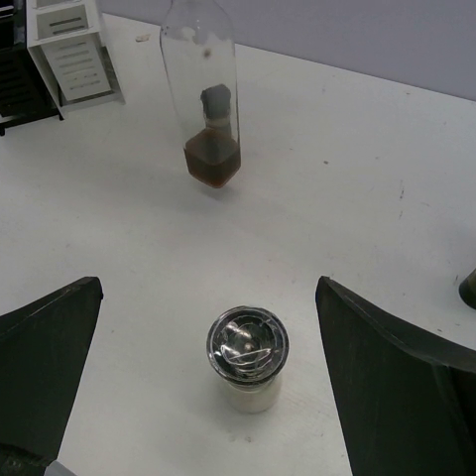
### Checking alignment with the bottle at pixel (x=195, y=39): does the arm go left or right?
Left

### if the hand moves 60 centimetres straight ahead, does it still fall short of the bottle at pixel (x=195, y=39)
No

